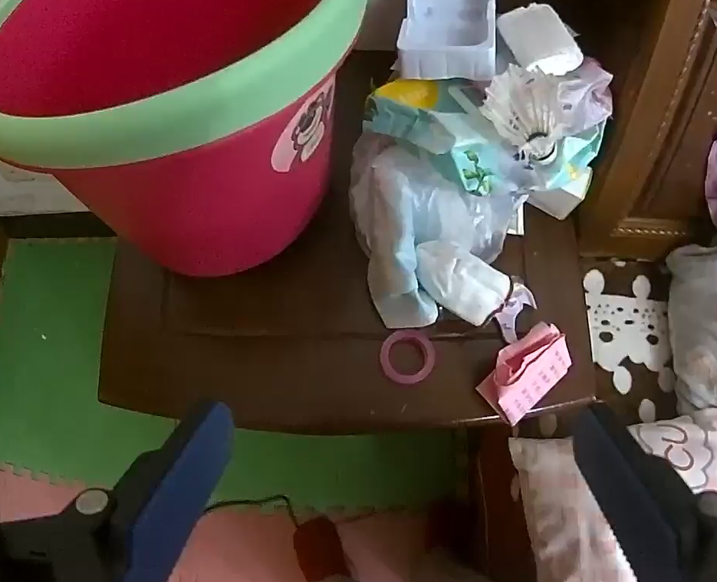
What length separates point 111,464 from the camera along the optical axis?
0.831 m

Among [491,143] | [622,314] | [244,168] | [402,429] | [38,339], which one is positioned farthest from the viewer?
[38,339]

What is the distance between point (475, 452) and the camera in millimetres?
719

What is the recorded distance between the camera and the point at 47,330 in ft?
2.979

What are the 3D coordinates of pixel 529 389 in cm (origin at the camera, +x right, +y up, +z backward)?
(14.0, -8.3, -36.7)

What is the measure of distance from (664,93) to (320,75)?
1.003 feet

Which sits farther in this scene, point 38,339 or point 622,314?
point 38,339

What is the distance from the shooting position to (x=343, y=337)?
1.303 feet

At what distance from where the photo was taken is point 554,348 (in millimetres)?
365

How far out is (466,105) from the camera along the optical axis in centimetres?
34.4

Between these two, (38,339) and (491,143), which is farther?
(38,339)

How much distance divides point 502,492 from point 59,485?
34.97 inches

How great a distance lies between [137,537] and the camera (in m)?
0.070

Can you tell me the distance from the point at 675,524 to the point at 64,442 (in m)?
1.080

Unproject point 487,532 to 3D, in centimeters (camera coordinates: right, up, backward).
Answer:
(18.5, -36.4, -62.5)

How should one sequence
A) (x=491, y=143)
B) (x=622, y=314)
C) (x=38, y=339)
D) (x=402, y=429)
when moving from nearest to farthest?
(x=491, y=143) < (x=402, y=429) < (x=622, y=314) < (x=38, y=339)

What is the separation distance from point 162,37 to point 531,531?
0.569m

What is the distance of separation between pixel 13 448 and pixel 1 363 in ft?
0.657

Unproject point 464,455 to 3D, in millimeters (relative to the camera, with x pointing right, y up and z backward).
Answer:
(193, -309, -835)

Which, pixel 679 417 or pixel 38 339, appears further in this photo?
pixel 38 339

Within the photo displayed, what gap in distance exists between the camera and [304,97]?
7.93 inches

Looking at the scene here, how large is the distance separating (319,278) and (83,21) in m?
0.294

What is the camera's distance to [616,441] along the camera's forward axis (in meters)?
0.087
